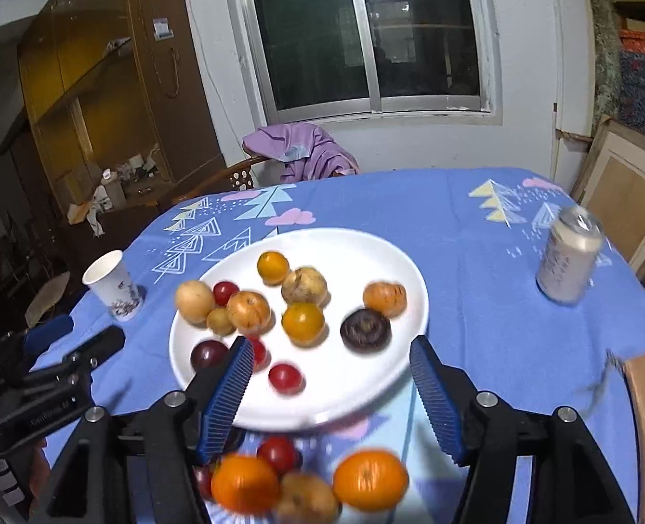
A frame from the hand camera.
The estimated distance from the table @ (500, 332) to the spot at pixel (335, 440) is 17.8 centimeters.
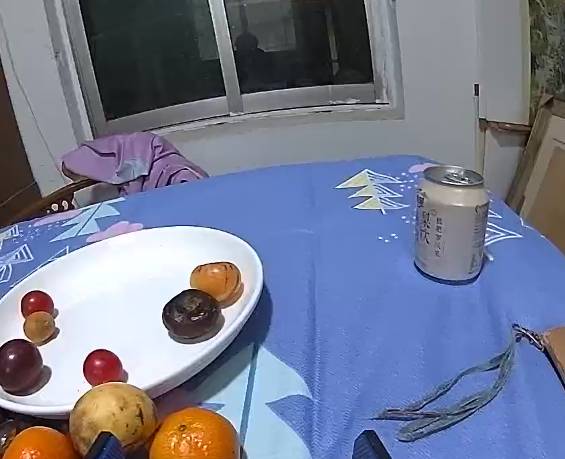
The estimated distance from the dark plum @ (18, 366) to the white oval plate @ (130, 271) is 17.1 centimeters.
